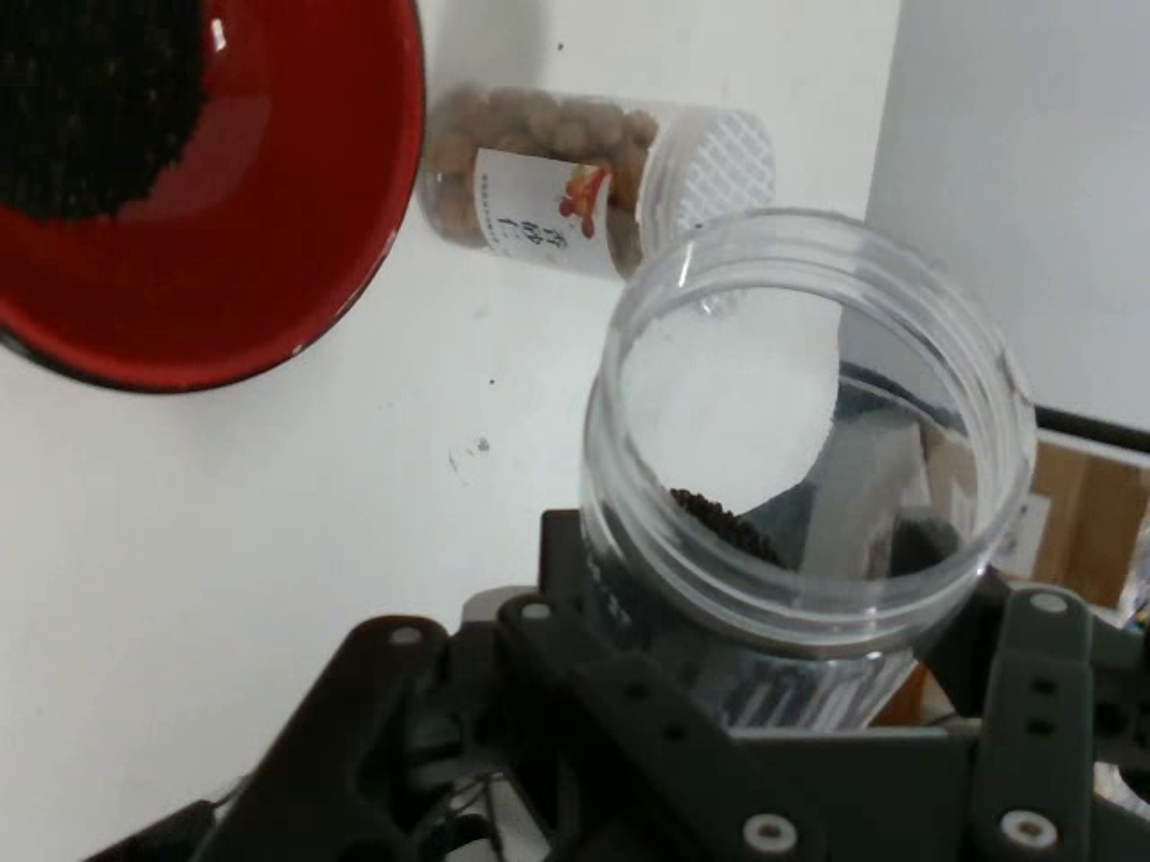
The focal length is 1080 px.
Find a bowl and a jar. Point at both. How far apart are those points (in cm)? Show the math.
Bowl: pixel (193, 288), depth ≈ 31.3 cm
Jar: pixel (584, 184), depth ≈ 36.7 cm
Difference in the image plane ≈ 12.0 cm
Depth difference = 36.7 - 31.3 = 5.4 cm
Distance = √(difference in the image plane² + depth difference²) = √(12.0² + 5.4²) = 13.2 cm
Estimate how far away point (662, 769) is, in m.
0.101
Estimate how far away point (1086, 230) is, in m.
0.955
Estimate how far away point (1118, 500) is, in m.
1.179
